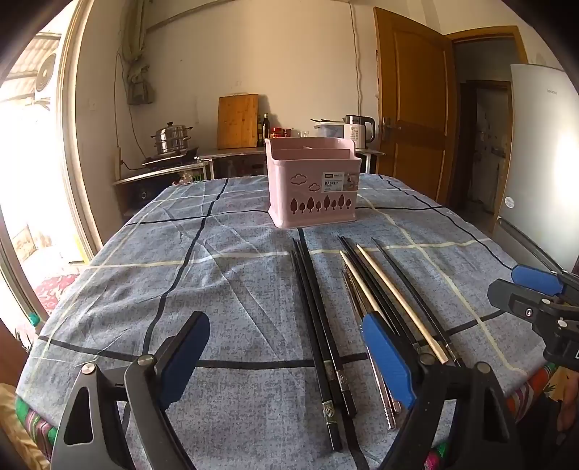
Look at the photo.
Q: Estimate the camera's range to the spot at pixel (336, 356). Report lengths in inches. No need to be exact.
A: 6
Q: The spot at pixel (416, 208) and the spot at pixel (401, 95): which one is nearer to the camera?
A: spot at pixel (416, 208)
Q: how far away is the spot at pixel (180, 388) from the camera in this shot
Report lengths in inches. No need to be exact.
A: 3
